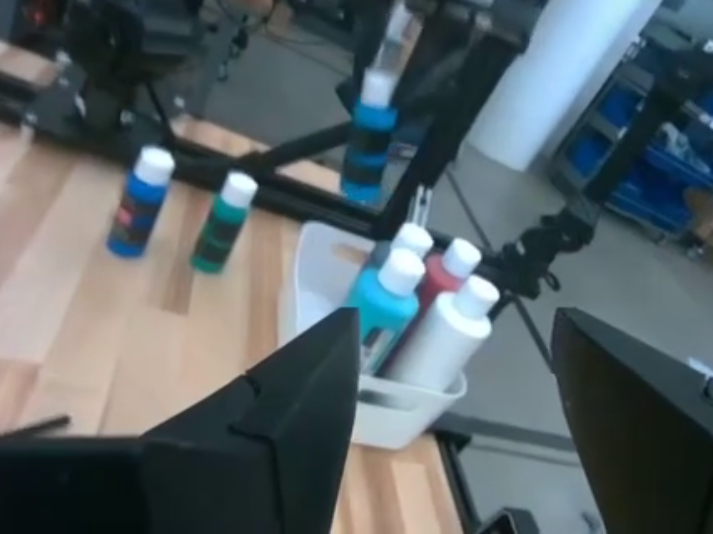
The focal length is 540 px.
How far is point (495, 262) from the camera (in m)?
0.827
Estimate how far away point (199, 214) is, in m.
0.591
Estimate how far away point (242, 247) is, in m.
0.584
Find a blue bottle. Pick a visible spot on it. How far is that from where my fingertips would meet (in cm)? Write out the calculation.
Where the fingertips would meet: at (467, 333), depth ≈ 11.0 cm
Blue bottle: at (383, 297), depth ≈ 37.6 cm
Ahead = object depth - fingertip depth = 37.6 - 11.0 = 26.6 cm
Right of the fingertips ≈ -3.4 cm
Down from the fingertips ≈ 2.2 cm
Distance = √(ahead² + right² + down²) = √(26.6² + (-3.4)² + 2.2²) = 26.9 cm
